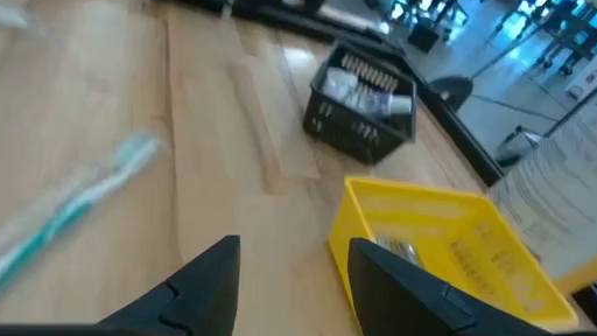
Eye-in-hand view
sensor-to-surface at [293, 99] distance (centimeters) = 43.8
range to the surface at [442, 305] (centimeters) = 6.8
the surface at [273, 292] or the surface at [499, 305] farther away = surface at [499, 305]
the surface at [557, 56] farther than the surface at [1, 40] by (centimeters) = 352.4
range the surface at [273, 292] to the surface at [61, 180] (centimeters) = 15.6
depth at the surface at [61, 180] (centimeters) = 23.2
